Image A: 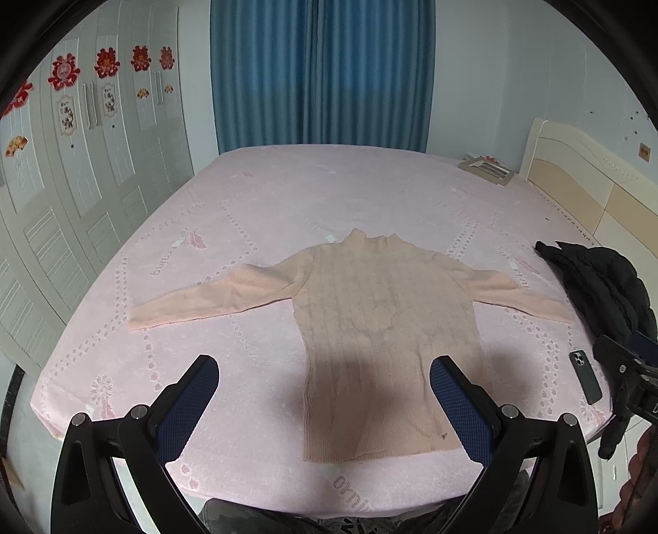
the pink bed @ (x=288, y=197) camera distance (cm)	84
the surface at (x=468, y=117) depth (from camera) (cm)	165
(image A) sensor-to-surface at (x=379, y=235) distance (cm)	67
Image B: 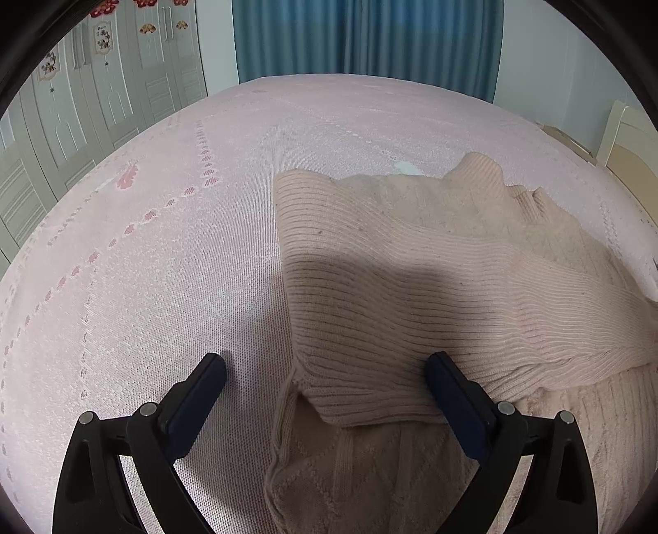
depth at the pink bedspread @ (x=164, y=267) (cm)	15
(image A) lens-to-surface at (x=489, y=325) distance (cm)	44
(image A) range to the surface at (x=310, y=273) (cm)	55
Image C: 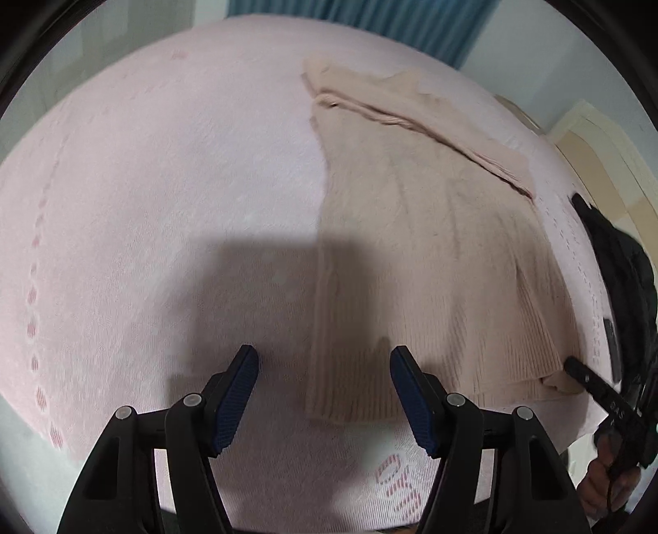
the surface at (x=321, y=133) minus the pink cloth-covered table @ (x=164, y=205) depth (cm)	7
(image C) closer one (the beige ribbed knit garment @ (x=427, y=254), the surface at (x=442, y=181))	beige ribbed knit garment @ (x=427, y=254)
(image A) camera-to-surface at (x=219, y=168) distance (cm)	116
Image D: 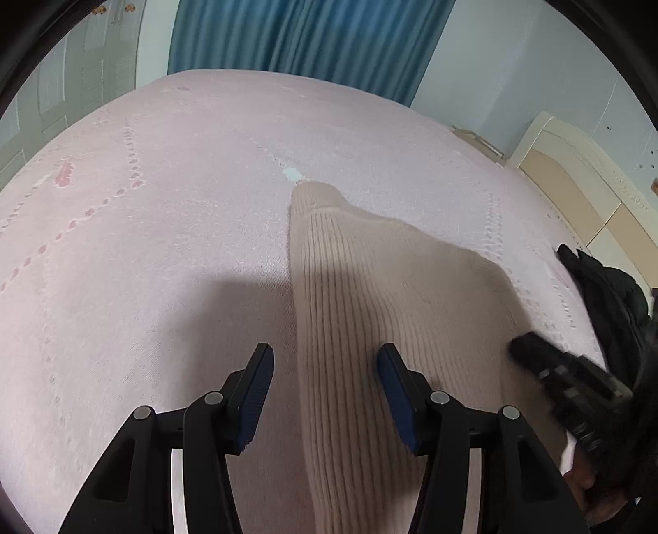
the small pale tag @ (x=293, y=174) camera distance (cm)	30
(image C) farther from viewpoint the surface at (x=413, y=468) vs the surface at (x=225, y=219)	surface at (x=225, y=219)
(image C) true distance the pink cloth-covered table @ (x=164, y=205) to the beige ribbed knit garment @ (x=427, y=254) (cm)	19
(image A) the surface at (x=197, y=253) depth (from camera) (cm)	61
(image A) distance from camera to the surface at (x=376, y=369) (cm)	38
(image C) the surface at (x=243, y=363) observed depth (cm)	10
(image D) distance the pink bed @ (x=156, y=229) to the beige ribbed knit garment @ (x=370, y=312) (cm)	20
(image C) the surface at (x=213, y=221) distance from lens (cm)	15
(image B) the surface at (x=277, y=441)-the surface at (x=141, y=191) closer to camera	surface at (x=277, y=441)
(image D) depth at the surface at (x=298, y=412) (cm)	14
